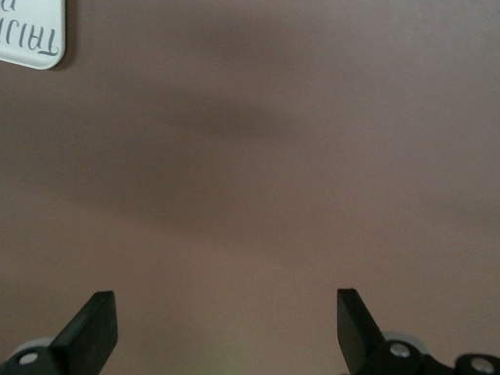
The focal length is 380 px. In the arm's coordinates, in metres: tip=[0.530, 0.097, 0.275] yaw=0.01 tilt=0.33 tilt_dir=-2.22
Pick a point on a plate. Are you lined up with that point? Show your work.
Plate: at (5, 14)
Spot straight below the gripper: (290, 122)
Error right in the picture ≈ -0.329 m
Error up in the picture ≈ 0.118 m
Picture right, in the arm's axes = (cos(yaw), sin(yaw)) = (cos(0.01), sin(0.01)) = (1.000, 0.010)
Picture up, in the arm's axes = (-sin(yaw), cos(yaw)) = (-0.010, 1.000)
Move = error right × picture right + error up × picture up = -0.329 × (1.000, 0.010) + 0.118 × (-0.010, 1.000) = (-0.330, 0.115) m
Target = tip + move = (0.530, 0.097) + (-0.330, 0.115) = (0.200, 0.212) m
Distance to move = √((-0.330)² + 0.115²) = 0.349 m
Lined up (within 0.02 m)? 0.349 ≥ 0.02, so no
